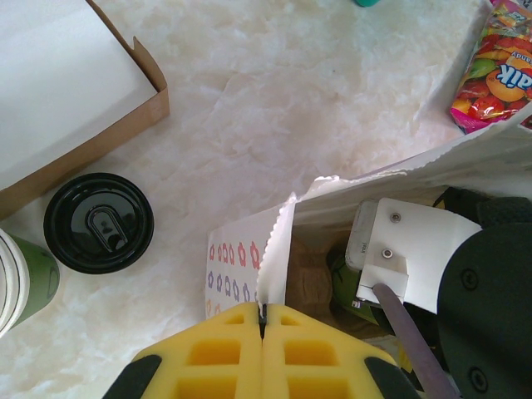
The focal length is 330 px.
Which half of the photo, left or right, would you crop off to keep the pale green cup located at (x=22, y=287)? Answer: Right.
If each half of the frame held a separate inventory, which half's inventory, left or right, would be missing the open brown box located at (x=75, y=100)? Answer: Right.
